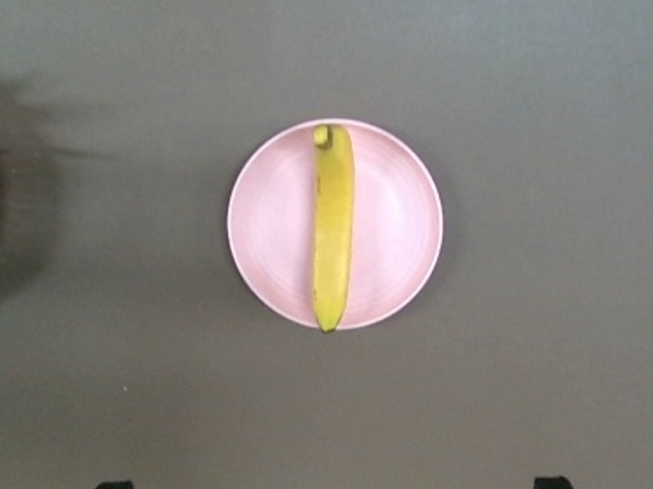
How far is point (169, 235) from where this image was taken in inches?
25.80

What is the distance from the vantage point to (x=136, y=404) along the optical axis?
69.9 cm

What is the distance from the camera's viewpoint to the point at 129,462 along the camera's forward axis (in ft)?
2.348

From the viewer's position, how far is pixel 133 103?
2.061 ft

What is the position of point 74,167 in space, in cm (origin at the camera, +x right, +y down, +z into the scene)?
(-23.3, -7.1, 64.5)

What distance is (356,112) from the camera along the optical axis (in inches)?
24.28

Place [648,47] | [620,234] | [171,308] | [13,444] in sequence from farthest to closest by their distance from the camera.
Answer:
[13,444], [171,308], [620,234], [648,47]

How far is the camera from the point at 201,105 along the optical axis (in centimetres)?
62.5

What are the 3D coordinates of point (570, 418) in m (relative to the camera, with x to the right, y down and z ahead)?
(0.251, 0.179, 0.675)

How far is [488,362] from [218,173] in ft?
1.058

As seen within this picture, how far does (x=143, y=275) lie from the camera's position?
0.666 metres

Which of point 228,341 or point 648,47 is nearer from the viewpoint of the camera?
point 648,47

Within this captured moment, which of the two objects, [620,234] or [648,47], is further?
[620,234]

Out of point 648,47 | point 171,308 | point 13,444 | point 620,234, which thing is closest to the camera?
point 648,47

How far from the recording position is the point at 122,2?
60.8 centimetres

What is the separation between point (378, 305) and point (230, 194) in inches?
6.89

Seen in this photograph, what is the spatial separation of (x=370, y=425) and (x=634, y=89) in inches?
16.36

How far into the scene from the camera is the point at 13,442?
71.8 cm

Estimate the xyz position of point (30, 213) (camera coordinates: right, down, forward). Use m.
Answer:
(-0.278, -0.030, 0.658)

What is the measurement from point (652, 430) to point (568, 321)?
0.155 metres

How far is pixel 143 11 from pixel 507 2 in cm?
32.2

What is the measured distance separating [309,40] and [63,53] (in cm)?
22.0
